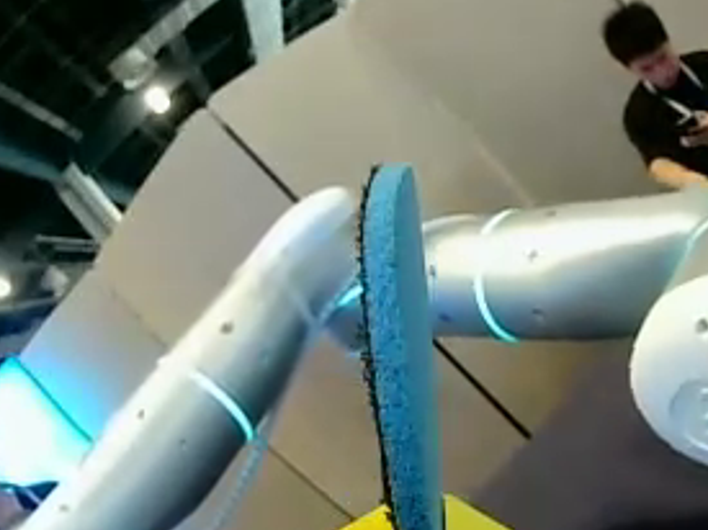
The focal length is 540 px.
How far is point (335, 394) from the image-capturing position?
1866mm

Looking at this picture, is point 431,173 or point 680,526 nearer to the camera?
point 680,526

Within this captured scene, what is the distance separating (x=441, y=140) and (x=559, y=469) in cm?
130.6

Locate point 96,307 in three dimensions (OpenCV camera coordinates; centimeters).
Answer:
(-100.1, 14.8, 192.8)

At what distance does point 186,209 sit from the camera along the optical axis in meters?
1.767

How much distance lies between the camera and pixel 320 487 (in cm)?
203.8

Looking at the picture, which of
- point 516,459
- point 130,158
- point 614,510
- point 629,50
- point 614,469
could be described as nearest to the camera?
point 614,510

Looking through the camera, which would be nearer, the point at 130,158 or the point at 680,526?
the point at 680,526

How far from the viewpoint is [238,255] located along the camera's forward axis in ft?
5.828

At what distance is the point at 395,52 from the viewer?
1862 mm

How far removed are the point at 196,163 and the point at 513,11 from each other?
1.241m

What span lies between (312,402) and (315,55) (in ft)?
4.004

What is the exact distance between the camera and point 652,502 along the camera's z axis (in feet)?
1.925

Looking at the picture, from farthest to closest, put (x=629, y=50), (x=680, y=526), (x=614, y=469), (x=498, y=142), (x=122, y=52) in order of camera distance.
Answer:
(x=122, y=52), (x=498, y=142), (x=629, y=50), (x=614, y=469), (x=680, y=526)

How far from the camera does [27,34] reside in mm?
4335

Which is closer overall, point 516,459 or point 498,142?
point 516,459

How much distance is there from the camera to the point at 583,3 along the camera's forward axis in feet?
5.714

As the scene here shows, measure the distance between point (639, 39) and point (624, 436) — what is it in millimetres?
1256

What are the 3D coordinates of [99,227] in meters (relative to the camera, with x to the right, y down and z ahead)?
(-2.898, -0.451, 5.664)

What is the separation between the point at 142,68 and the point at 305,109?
479.0 cm

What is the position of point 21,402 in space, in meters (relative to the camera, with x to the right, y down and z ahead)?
(-1.182, 0.450, 1.602)

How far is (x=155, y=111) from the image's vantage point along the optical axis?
18.925 feet

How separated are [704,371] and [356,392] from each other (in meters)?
1.724
